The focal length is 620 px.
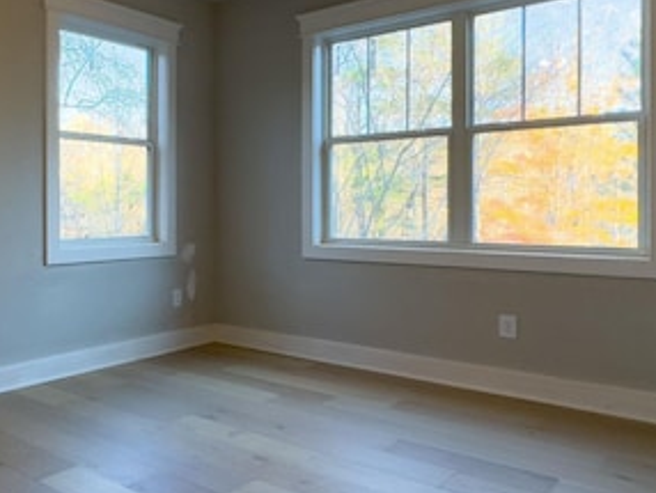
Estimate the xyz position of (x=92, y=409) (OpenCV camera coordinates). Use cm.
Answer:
(-120, 82, 299)

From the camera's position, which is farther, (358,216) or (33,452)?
(358,216)

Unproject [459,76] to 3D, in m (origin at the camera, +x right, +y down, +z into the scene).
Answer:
(0.72, -1.00, 3.79)

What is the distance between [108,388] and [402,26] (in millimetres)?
2821

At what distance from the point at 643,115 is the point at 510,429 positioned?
1.65m

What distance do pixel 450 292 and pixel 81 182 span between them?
7.63 feet

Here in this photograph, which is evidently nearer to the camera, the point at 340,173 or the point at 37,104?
the point at 37,104

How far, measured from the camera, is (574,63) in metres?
3.54

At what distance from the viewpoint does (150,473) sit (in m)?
2.35

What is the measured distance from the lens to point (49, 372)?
343 centimetres

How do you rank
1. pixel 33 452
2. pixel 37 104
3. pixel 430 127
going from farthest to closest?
pixel 430 127
pixel 37 104
pixel 33 452

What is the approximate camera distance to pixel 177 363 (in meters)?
3.99

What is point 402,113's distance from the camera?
4022mm

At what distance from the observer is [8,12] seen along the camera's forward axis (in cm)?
308

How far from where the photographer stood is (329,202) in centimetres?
429

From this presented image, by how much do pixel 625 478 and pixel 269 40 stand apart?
3.24 m

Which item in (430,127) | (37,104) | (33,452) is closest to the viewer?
(33,452)

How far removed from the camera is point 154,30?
401 centimetres

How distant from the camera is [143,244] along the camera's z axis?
4080mm

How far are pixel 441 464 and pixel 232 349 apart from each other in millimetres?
2143

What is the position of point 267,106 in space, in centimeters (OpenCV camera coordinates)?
(-47, -101, 439)

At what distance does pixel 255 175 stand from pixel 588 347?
90.0 inches
